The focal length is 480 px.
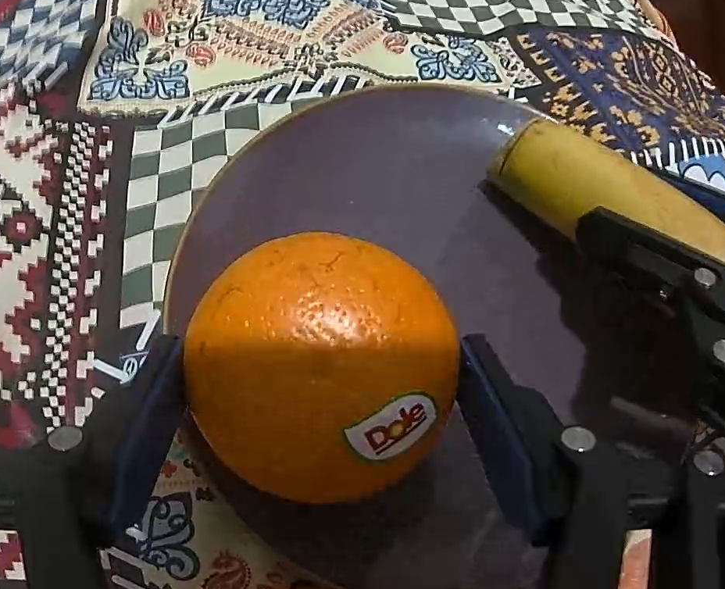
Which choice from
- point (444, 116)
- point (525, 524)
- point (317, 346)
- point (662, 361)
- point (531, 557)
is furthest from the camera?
point (444, 116)

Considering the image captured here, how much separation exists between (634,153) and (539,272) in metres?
0.10

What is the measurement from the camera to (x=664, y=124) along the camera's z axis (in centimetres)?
21.7

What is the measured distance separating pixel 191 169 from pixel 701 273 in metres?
0.18

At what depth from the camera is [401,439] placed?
0.326ft

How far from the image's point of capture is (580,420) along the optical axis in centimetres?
15.4

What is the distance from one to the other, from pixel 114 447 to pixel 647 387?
171 mm

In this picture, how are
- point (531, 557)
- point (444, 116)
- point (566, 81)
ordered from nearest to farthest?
point (531, 557), point (444, 116), point (566, 81)

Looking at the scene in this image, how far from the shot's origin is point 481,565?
0.12m

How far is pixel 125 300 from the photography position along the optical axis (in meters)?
0.15

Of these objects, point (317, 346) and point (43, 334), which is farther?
point (43, 334)

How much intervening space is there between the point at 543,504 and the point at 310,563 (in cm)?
7.4

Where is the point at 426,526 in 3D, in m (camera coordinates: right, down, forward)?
(0.020, 0.070, 0.132)

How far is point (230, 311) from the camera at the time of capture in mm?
100

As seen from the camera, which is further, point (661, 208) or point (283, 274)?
point (661, 208)

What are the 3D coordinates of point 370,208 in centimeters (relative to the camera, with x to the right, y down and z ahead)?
(0.3, -3.1, 16.9)

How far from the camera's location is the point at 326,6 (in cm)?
23.0

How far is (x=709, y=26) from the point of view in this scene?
4.455ft

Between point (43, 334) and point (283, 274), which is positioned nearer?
point (283, 274)

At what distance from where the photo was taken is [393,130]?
0.590 ft

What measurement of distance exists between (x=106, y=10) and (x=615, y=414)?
0.962 feet

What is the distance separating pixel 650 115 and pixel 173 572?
0.30 meters

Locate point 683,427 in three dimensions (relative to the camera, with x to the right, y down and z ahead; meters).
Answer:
(0.117, 0.053, 0.143)
